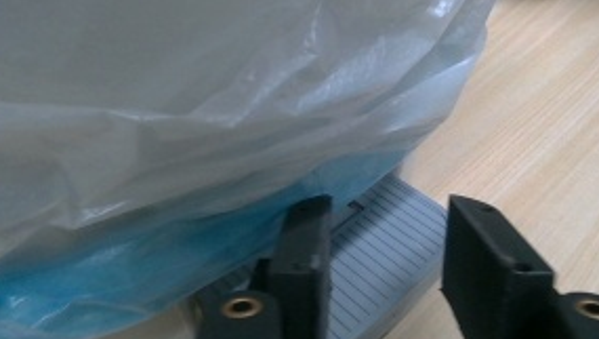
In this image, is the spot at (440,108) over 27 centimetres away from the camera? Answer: No
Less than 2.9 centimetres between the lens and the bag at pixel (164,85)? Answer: No
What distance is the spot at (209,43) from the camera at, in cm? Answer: It's about 6.5 centimetres away.
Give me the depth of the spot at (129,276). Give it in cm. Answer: About 8.4 centimetres from the camera.
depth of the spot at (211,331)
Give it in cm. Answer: The spot at (211,331) sits about 6.3 centimetres away.
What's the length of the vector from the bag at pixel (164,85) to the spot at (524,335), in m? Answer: Around 0.066 metres.
